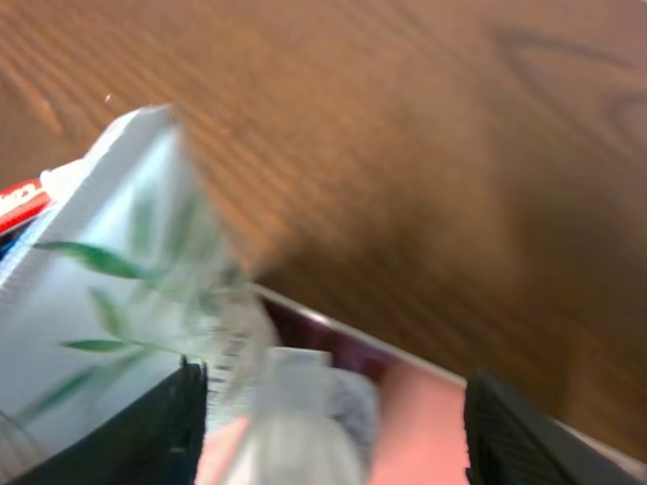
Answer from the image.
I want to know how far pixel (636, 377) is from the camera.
approx. 0.253 m
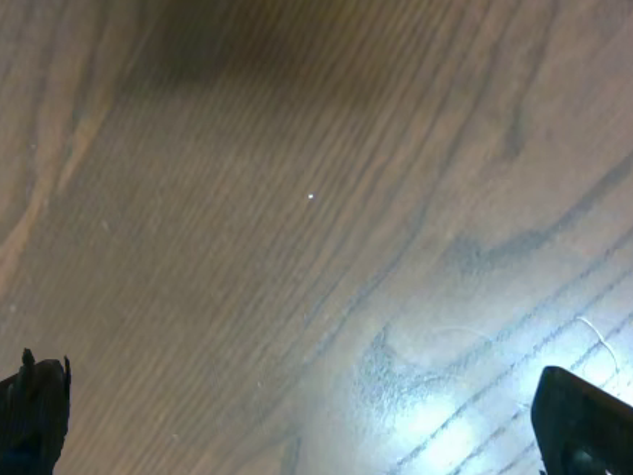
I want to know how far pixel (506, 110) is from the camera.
approx. 0.212 m
